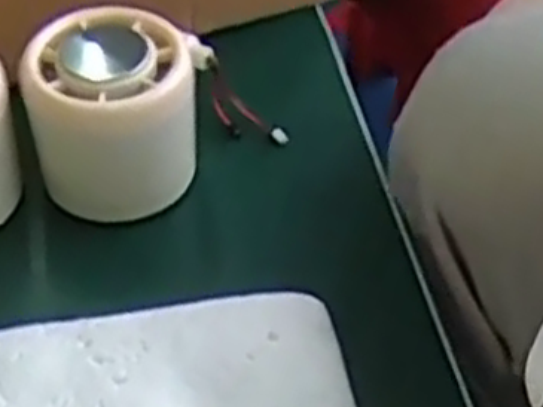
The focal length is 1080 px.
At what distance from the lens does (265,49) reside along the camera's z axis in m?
0.446

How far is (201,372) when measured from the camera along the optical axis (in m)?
0.328

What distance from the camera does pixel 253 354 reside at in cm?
33.2

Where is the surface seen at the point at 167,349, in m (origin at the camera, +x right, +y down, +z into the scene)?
(-0.032, 0.045, 0.332)

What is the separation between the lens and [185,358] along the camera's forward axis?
0.330 m

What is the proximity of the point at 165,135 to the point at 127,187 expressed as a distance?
0.95 inches

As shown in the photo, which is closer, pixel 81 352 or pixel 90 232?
pixel 81 352

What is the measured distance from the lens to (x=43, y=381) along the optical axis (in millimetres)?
325

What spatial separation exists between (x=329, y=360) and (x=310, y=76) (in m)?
0.146

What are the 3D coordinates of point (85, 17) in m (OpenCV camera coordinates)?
(-0.064, -0.064, 0.373)

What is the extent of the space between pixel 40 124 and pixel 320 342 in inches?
4.58

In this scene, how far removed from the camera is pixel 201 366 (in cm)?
32.9

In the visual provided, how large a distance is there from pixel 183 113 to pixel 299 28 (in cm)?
10.3

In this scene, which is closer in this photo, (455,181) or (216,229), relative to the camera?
(455,181)

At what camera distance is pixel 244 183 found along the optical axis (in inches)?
15.92

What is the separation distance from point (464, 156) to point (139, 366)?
12.6 cm

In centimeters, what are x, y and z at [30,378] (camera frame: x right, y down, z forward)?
(-7.2, 5.2, 32.6)

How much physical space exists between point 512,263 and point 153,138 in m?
0.124

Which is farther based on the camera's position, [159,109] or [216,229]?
[216,229]

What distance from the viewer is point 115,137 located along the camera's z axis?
13.99 inches

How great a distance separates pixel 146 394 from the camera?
0.321 meters
